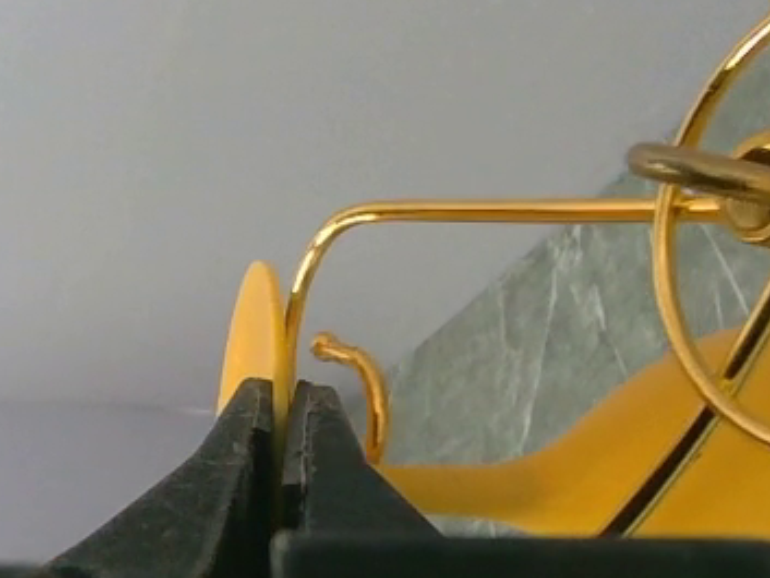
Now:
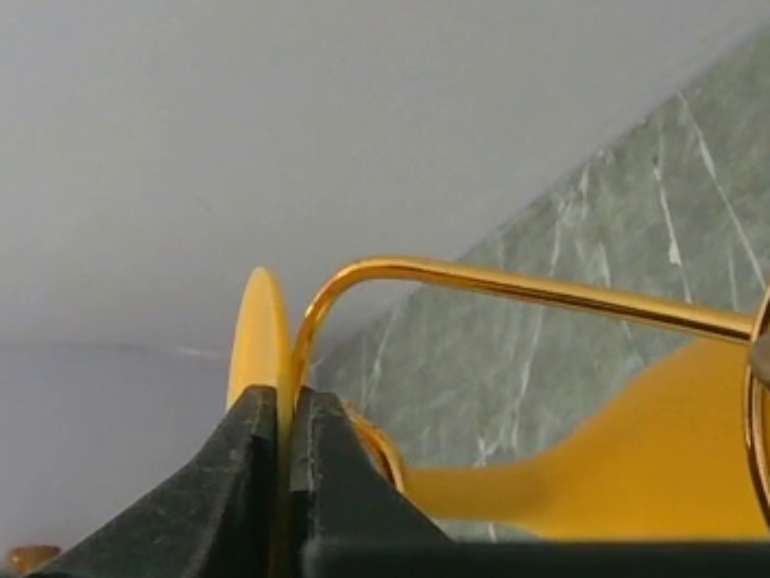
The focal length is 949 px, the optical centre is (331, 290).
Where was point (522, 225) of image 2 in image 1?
[520, 275]
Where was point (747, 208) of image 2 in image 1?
[729, 242]
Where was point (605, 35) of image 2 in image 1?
[589, 84]
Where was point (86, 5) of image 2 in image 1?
[104, 58]
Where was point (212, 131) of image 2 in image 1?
[221, 182]
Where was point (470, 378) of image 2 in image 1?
[473, 426]
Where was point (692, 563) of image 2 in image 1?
on the gripper
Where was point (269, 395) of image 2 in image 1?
on the gripper
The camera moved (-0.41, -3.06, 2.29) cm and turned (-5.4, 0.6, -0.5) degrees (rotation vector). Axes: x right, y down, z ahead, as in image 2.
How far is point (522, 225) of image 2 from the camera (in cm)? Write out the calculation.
Match in image 1: (520, 275)
Lens distortion: small
Corrected for the turn = (520, 275) rotated by (5.4, -0.6, 0.5) degrees = (511, 187)
Disparity in y = 187 - 225 = -38 px
Pixels from centre = 187 - 290 = -103 px
Depth = (focal length · move down - pixels from centre · move ahead) / disparity = (949 · (-3.06) - (-103) · 2.29) / (-38) = (-2903.94 - (-235.87)) / (-38) = -2668.07 / (-38) = 70.2 cm
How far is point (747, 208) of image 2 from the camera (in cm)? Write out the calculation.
Match in image 1: (729, 242)
Lens distortion: small
Corrected for the turn = (729, 242) rotated by (5.4, -0.6, 0.5) degrees = (722, 156)
Disparity in y = 156 - 208 = -52 px
Pixels from centre = 156 - 290 = -134 px
Depth = (focal length · move down - pixels from centre · move ahead) / disparity = (949 · (-3.06) - (-134) · 2.29) / (-52) = (-2903.94 - (-306.86)) / (-52) = -2597.08 / (-52) = 49.9 cm
